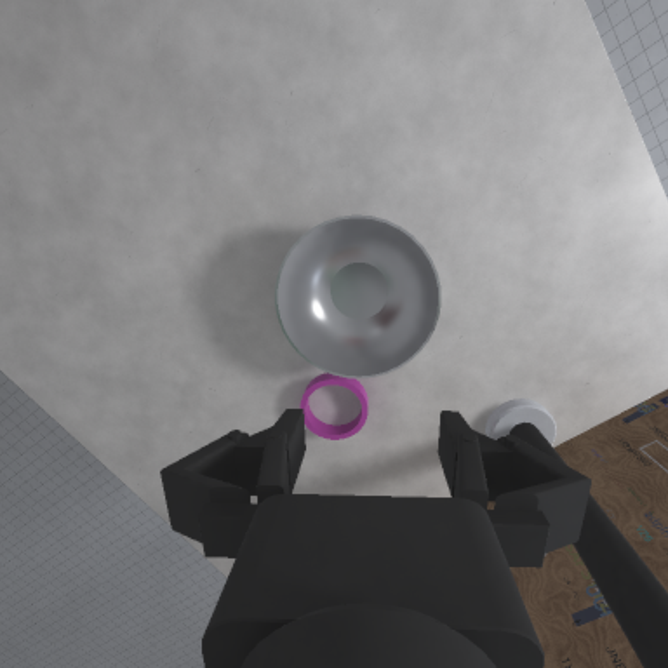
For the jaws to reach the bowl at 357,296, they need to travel 1.9 centimetres left, 0.5 centimetres up and 29.4 centimetres forward.
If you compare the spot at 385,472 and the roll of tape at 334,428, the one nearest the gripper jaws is the roll of tape.
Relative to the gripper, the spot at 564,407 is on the right.
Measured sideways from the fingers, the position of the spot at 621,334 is 32.1 centimetres right.
